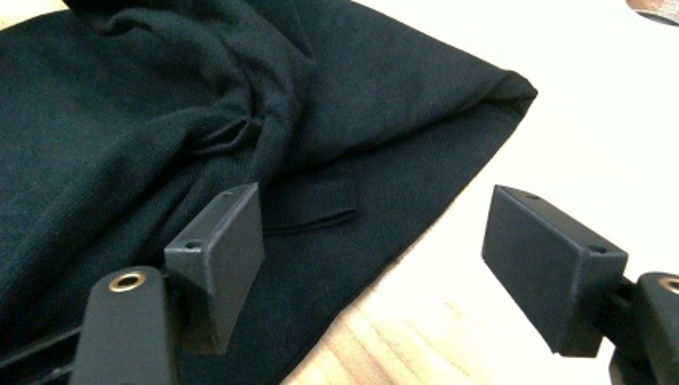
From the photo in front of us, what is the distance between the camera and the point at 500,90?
0.17 meters

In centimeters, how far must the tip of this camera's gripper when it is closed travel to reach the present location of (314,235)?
3.3

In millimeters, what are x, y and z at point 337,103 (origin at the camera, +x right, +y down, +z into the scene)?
(-1, -42, 164)

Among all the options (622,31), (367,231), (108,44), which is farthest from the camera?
(622,31)

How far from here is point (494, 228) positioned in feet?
0.30

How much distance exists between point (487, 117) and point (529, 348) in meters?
0.11

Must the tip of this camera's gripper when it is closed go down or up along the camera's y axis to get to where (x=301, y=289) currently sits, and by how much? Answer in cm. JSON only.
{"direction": "down", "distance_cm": 2.8}

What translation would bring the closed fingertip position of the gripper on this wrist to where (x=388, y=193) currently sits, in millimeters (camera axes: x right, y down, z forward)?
(12, -6, 35)

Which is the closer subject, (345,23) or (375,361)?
(375,361)

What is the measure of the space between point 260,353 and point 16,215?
3.51 inches

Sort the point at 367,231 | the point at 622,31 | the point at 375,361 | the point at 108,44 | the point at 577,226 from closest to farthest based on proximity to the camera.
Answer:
the point at 577,226, the point at 375,361, the point at 367,231, the point at 108,44, the point at 622,31

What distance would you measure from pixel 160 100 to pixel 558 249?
157mm

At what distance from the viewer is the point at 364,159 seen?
0.16 m

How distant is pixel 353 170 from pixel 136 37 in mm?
123

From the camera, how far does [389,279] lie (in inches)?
5.07

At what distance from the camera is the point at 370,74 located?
0.572 feet

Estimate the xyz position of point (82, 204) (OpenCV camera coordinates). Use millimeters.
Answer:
(-66, 3, 89)

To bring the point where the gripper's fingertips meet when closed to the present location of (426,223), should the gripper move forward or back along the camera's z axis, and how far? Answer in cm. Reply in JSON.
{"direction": "forward", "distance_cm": 2.6}

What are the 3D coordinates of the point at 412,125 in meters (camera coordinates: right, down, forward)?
(0.034, -0.031, 0.161)

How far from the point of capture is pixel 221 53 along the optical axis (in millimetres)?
135

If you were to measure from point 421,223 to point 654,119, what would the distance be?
13.6 cm

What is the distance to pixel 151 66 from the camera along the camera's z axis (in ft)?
0.53

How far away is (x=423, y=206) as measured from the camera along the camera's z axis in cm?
14.3

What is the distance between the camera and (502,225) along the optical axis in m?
0.09

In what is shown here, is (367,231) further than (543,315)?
Yes

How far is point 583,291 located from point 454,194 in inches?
3.27
